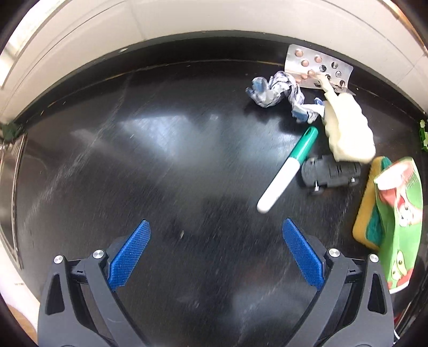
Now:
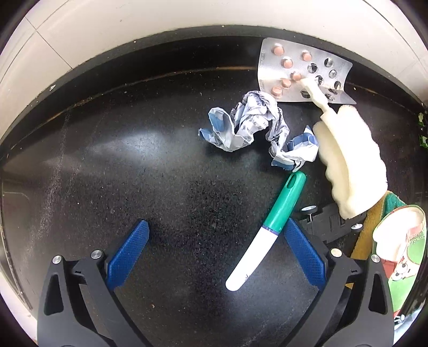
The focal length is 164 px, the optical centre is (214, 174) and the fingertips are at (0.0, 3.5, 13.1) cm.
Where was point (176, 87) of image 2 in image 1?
[228, 69]
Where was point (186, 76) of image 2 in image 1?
[236, 63]
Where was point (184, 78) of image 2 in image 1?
[235, 64]
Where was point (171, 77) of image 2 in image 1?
[225, 62]
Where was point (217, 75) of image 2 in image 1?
[257, 66]
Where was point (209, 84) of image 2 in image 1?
[252, 70]
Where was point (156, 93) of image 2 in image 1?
[212, 70]
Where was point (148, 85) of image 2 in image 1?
[207, 65]
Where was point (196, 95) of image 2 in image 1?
[242, 75]
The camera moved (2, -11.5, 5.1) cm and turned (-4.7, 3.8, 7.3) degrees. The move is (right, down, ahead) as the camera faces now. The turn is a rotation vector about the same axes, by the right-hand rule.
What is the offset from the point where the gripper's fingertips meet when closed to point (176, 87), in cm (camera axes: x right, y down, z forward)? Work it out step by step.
Same point in image 1: (228, 69)
Lens distortion: too large to triangulate
Estimated depth ≈ 13.8 cm
Right of the camera ≈ -3.6 cm
Down from the camera ≈ -8.3 cm
From the fingertips = (right, down, depth) - fingertips = (-3.6, -8.3, 13.8) - (0.0, 3.5, 13.1) = (-3.6, -11.8, 0.7) cm
Between the fingers? no
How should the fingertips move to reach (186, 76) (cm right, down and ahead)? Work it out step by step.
Same point in image 1: (236, 63)
Lens distortion: too large to triangulate
Estimated depth ≈ 13.9 cm
Right of the camera ≈ -2.7 cm
Down from the camera ≈ -9.7 cm
From the fingertips = (right, down, depth) - fingertips = (-2.7, -9.7, 13.9) - (0.0, 3.5, 13.1) = (-2.7, -13.2, 0.8) cm
Between the fingers? no
